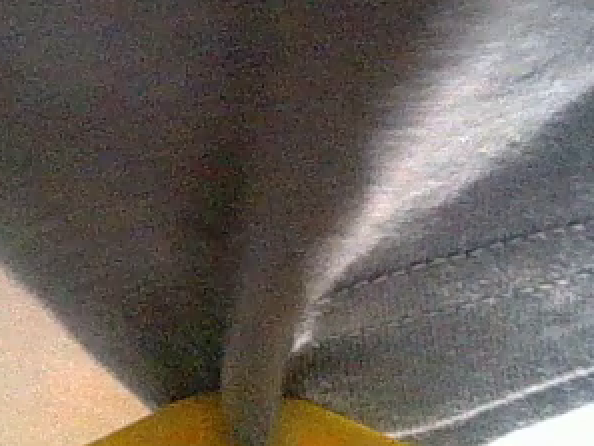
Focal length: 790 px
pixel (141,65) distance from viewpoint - 7 centimetres
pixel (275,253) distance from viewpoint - 8 centimetres
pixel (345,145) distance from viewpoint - 8 centimetres
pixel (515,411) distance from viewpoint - 10 centimetres
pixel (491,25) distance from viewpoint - 7 centimetres
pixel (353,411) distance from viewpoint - 10 centimetres
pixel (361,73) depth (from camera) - 7 centimetres
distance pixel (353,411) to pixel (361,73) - 4 centimetres
